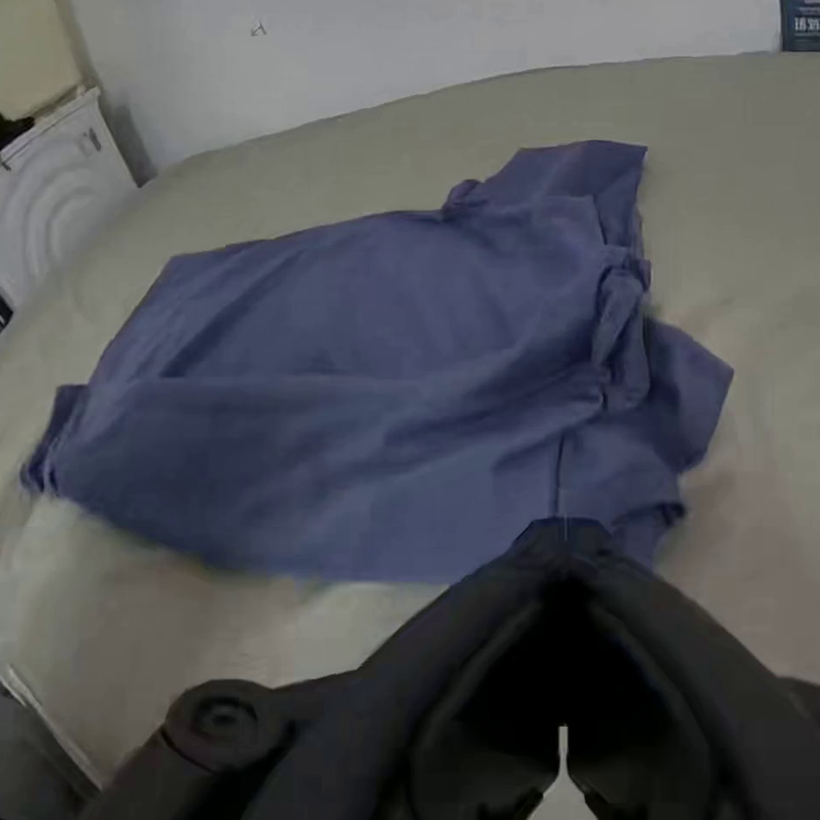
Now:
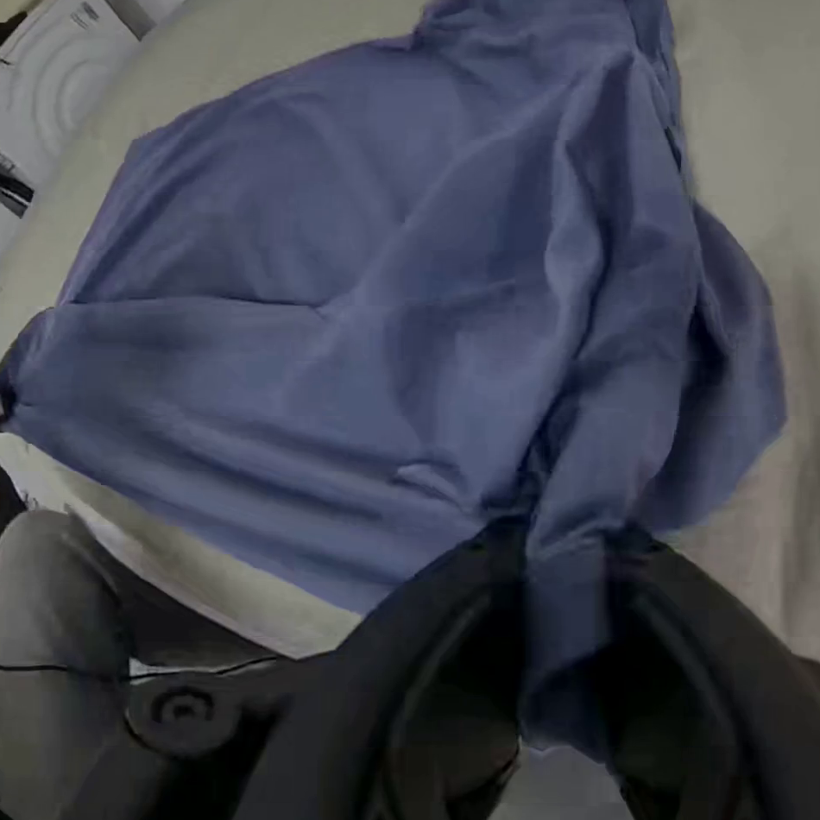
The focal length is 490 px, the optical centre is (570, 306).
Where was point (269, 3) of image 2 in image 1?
[265, 222]
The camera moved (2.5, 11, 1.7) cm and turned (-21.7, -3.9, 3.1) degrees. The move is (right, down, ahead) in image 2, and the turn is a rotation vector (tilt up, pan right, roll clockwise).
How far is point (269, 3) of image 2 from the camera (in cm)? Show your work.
Same point in image 1: (265, 222)
Lens distortion: too large to triangulate
Depth by eye ≈ 49.5 cm
